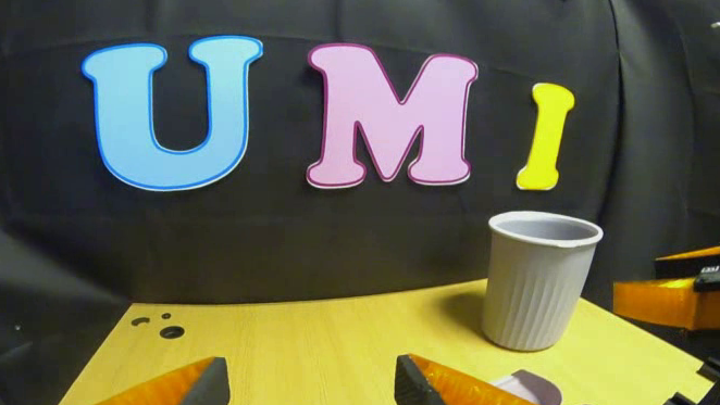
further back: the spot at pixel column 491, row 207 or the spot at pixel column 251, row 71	spot at pixel column 491, row 207
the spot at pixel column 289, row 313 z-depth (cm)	69.2
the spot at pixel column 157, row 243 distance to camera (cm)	58.9
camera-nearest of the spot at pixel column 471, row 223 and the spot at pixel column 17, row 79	spot at pixel column 17, row 79
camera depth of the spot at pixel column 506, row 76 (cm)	64.8
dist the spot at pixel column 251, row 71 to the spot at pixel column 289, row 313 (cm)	54.9
